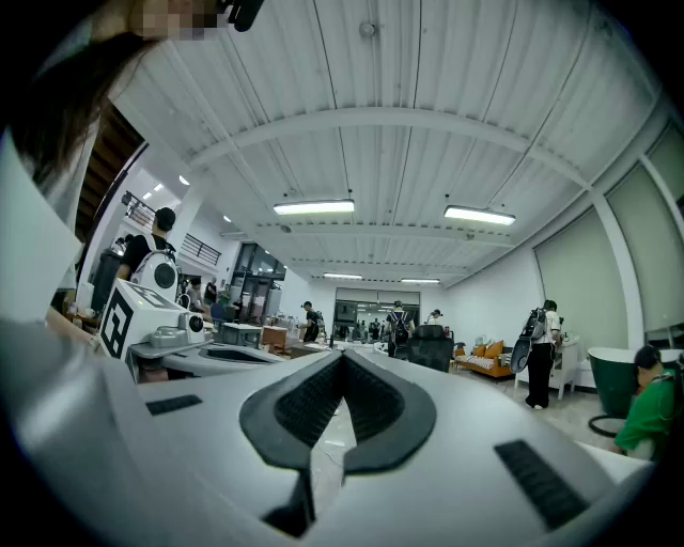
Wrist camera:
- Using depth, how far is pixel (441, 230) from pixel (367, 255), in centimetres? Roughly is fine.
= 211
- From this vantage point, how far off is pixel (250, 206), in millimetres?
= 2690
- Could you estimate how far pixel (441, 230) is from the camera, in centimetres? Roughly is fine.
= 274
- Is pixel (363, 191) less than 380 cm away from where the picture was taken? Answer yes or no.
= Yes.
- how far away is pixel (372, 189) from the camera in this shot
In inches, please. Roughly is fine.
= 85
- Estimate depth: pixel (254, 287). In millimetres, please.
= 5938
